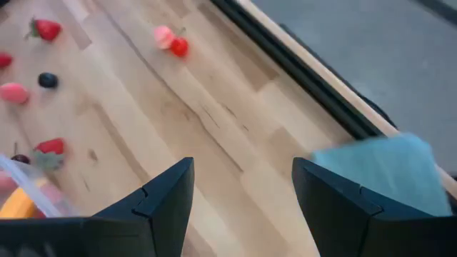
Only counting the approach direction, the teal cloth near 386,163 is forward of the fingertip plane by 0.120m.
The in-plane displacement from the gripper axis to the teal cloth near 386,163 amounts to 0.158m to the right and 0.066m down.
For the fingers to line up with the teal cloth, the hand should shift 0.158m to the right.
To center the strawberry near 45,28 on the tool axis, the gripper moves 0.303m to the left and 0.074m up.
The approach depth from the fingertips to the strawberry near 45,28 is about 0.304m.
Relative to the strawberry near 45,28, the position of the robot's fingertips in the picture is lower.
